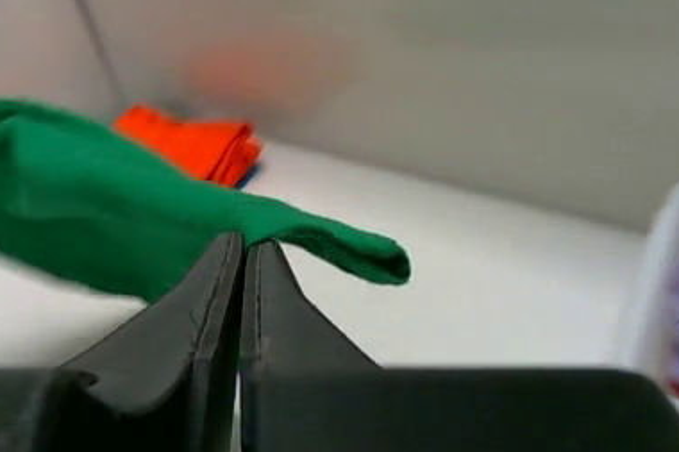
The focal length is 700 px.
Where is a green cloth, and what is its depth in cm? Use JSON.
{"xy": [47, 184], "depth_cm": 21.2}
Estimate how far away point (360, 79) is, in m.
0.830
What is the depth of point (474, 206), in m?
0.818
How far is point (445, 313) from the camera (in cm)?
71.2
